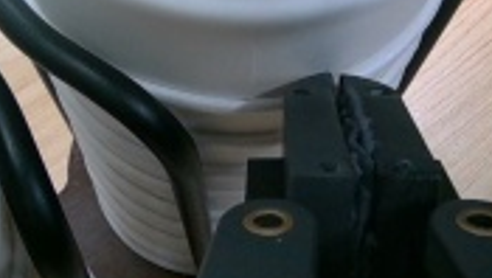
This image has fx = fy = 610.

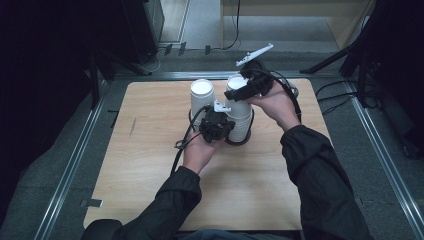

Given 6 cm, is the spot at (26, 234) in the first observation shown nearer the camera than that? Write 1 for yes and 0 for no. 0
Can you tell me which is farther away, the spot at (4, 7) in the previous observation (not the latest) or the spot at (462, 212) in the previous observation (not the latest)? the spot at (4, 7) in the previous observation (not the latest)
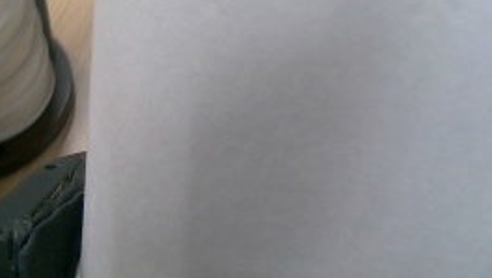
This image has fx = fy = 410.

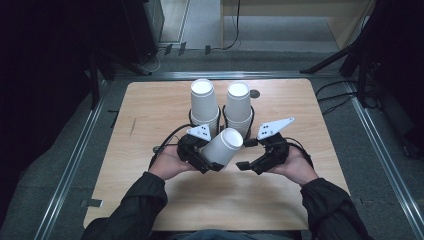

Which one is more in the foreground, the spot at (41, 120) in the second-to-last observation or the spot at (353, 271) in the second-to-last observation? the spot at (353, 271) in the second-to-last observation
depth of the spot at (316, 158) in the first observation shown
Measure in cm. 8.2 cm
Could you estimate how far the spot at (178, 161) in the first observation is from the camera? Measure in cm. 9.3 cm
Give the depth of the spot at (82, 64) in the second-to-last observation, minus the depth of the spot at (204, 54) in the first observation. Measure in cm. 14.7 cm
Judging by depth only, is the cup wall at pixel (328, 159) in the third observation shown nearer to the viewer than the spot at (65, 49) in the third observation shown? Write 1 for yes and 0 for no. 1
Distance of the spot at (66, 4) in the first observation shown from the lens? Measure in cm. 10.0 cm
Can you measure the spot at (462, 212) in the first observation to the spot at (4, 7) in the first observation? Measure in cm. 8.0 cm
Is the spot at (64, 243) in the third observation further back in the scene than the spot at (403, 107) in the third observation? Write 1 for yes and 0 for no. 1
